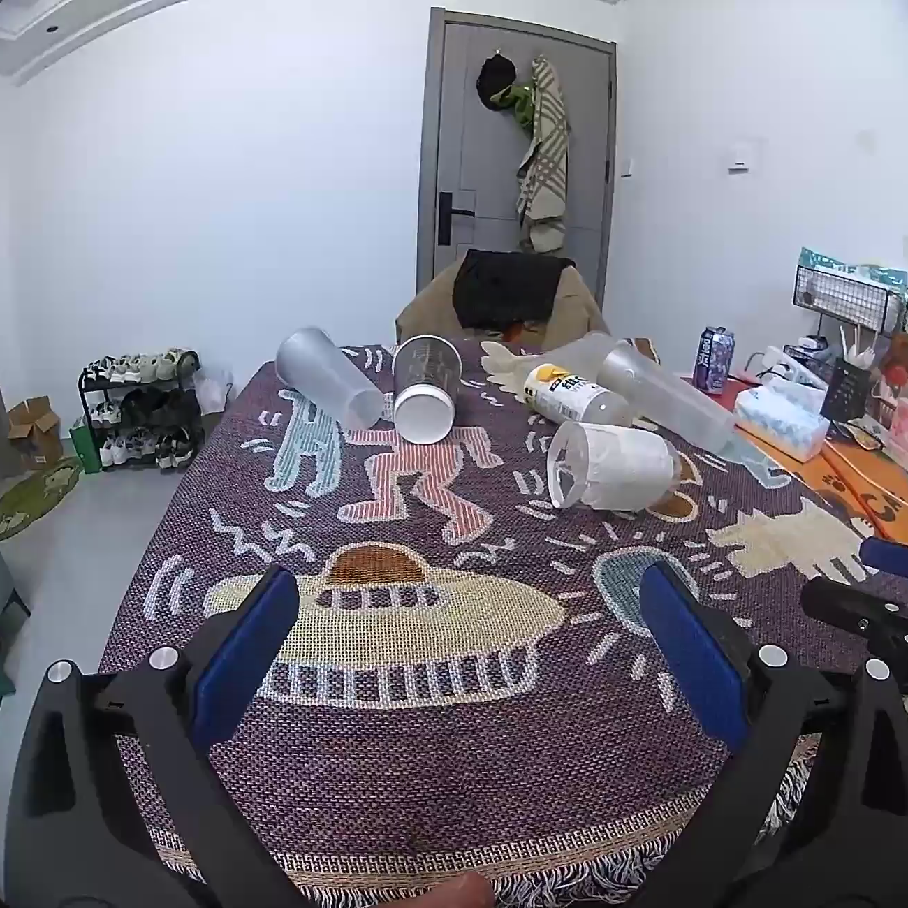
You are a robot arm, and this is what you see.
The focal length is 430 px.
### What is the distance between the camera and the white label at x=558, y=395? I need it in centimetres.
Depth: 47.2 cm.

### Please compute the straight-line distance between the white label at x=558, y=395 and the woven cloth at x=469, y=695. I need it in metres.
Estimated: 0.344 m.

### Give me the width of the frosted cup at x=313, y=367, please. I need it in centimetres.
6.7 cm wide.

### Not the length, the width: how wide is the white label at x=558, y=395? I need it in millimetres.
Something like 59 mm.

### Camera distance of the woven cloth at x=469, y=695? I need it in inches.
The depth is 8.1 in.

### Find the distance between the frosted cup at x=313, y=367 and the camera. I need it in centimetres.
It's roughly 48.1 cm from the lens.

